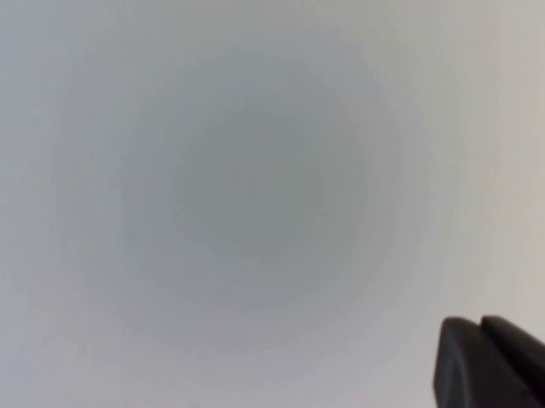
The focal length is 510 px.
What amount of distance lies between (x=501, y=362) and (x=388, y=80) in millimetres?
219

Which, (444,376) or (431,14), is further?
(431,14)

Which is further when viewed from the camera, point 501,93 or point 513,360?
point 501,93

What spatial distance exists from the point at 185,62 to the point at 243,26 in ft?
0.122

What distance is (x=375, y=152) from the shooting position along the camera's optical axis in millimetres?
292

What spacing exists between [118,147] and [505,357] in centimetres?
24.1

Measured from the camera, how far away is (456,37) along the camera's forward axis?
283mm

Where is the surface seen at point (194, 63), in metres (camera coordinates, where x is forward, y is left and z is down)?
(0.284, 0.042, -0.083)

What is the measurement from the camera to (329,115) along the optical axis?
289 mm

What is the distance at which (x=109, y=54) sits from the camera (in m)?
0.282

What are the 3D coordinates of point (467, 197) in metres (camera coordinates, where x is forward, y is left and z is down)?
(0.296, -0.112, -0.010)

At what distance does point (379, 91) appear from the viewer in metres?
0.287

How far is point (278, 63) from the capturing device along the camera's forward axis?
0.284 metres

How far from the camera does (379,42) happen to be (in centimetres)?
28.3

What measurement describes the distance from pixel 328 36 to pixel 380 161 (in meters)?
0.075

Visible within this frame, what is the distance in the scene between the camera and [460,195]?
0.972 ft

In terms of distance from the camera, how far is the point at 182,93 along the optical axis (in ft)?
0.938

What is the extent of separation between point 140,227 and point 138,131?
5.4cm

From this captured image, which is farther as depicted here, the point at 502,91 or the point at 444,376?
the point at 502,91

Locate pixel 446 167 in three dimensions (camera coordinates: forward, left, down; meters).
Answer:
(0.294, -0.099, -0.027)

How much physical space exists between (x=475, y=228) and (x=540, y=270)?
4.6 cm
